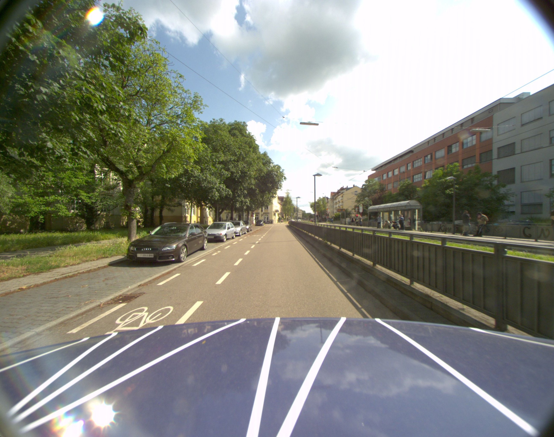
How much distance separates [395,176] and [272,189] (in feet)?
193

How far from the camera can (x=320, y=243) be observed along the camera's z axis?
10946mm

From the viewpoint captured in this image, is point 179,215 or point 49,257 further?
point 179,215

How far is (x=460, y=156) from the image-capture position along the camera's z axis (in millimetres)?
42208

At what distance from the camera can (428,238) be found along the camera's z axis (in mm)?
14924

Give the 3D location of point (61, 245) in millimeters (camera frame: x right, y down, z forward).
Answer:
(-11638, 1303, 10436)

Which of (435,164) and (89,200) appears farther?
(435,164)

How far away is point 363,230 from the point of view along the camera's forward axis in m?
26.6

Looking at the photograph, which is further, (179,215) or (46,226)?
(179,215)

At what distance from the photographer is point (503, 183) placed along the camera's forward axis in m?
34.1

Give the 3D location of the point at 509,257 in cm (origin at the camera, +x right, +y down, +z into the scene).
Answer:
(971, 156, 817)

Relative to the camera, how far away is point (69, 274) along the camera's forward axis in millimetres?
5909

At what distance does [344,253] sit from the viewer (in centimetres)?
720

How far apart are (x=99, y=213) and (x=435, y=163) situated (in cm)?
7014

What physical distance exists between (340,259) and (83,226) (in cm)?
3405

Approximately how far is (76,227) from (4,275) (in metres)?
26.8

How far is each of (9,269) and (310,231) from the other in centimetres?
1431

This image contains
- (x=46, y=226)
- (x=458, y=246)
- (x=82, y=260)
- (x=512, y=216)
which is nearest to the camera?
(x=82, y=260)

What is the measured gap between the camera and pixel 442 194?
29194mm

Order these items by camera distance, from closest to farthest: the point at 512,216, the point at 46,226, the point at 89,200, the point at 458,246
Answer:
the point at 458,246 < the point at 89,200 < the point at 46,226 < the point at 512,216

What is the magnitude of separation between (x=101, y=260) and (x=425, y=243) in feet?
57.9

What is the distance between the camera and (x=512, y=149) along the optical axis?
116 feet

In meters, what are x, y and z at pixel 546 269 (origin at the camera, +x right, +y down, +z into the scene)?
(8.53, 1.54, 6.18)
